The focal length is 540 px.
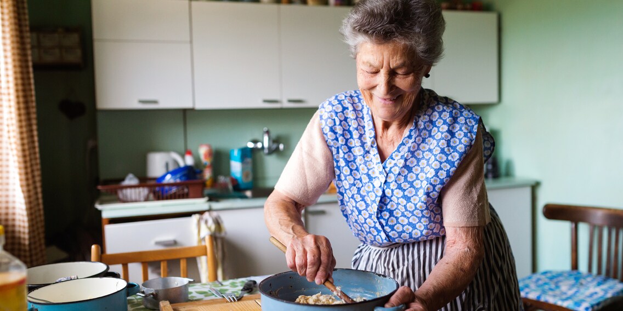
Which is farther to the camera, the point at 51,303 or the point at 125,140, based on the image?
the point at 125,140

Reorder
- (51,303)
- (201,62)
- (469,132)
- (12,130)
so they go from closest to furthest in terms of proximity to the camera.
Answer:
(51,303) → (469,132) → (12,130) → (201,62)

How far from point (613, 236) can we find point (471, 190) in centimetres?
194

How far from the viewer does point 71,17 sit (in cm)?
300

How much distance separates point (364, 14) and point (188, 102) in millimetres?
1850

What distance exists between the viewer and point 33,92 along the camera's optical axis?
2.46 metres

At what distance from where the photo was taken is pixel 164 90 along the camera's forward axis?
9.12ft

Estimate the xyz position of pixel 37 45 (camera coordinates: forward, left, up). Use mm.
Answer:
(2879, 1473, 591)

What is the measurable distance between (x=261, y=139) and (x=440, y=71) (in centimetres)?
117

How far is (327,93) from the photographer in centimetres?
305

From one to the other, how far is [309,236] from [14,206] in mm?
1810

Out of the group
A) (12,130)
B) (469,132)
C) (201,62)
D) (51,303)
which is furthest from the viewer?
(201,62)

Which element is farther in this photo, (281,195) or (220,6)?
(220,6)

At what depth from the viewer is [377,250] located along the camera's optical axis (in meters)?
1.38

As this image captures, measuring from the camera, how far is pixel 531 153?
3137 mm

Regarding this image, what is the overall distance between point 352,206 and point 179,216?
1.55 meters

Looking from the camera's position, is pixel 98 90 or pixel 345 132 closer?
pixel 345 132

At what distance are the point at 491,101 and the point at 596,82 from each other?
2.45ft

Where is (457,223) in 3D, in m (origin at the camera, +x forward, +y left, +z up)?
(1.17, -0.32, -0.15)

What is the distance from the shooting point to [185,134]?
3.12m

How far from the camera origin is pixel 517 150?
10.7 ft

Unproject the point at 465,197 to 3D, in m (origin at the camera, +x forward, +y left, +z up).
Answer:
(1.18, -0.34, -0.09)

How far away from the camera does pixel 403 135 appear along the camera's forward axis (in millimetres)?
1266
